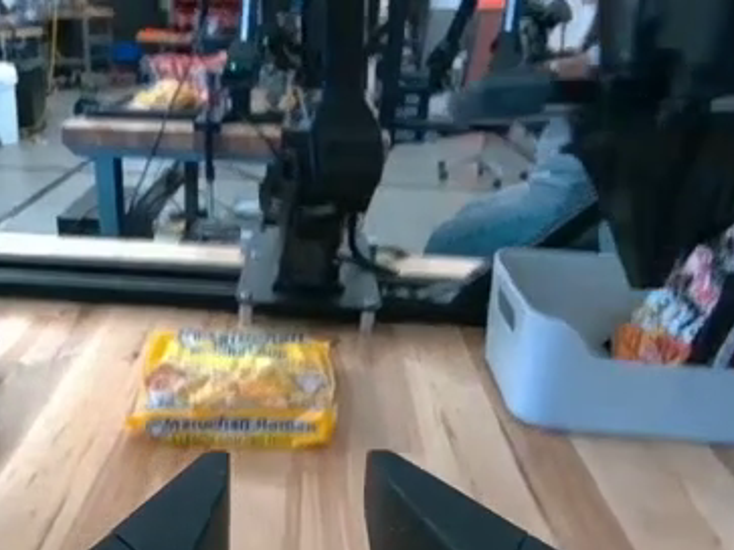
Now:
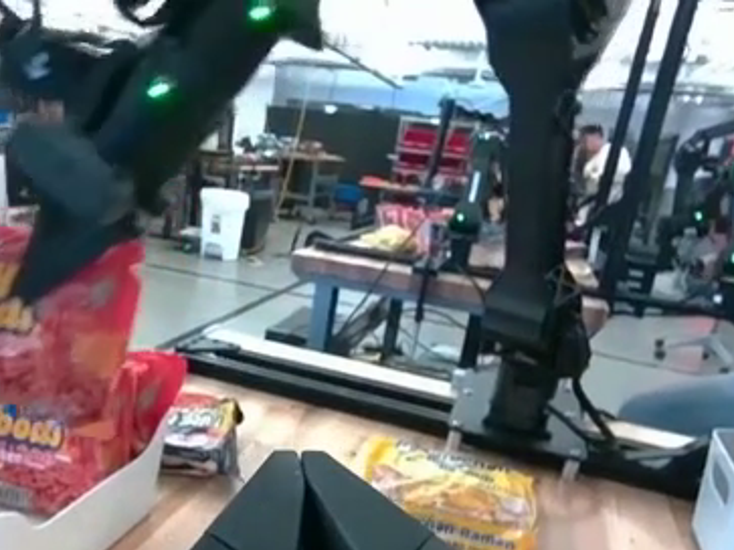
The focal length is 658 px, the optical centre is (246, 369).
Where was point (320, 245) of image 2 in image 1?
[91, 113]
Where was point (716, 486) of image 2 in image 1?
[502, 312]
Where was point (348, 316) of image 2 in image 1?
[137, 187]
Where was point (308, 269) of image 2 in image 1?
[84, 143]
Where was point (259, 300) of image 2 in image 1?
[52, 183]
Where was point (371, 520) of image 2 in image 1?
on the gripper
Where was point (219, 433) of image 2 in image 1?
out of view
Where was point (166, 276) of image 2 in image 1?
out of view
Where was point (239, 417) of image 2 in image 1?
out of view
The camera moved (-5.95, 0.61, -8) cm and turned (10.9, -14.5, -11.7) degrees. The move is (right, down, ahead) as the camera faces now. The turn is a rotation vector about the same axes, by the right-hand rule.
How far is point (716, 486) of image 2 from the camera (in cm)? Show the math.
Same point in image 1: (502, 312)
Lens distortion: small
Without the rotation = (502, 312) rotated by (-10.9, 14.5, 11.7) degrees = (717, 519)
Shift in y = 519 − 486 = 33 px
Pixels from centre = 519 − 369 = 150 px
Depth = (focal length × move down − pixels from centre × move ahead) / shift = (658 × 0.61 − 150 × (-8)) / 33 = (401.38 − (-1200)) / 33 = 1601.38 / 33 = 48.5 cm
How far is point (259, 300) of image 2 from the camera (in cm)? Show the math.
Same point in image 1: (52, 183)
Lens distortion: small
Without the rotation = (52, 183) rotated by (-10.9, 14.5, 11.7) degrees = (253, 300)
Shift in x = 253 − 259 = -6 px, too small to triangulate
Estimated depth ≈ 472.7 cm
